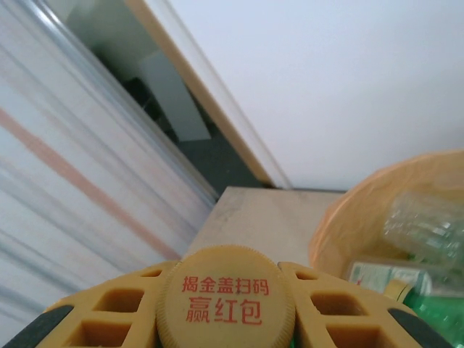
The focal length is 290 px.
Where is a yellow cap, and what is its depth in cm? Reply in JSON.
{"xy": [226, 297], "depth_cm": 6.2}
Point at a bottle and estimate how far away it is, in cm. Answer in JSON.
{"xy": [442, 312], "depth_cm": 22.0}
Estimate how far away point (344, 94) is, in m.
0.529
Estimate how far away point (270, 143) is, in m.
0.767
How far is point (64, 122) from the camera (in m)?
0.727
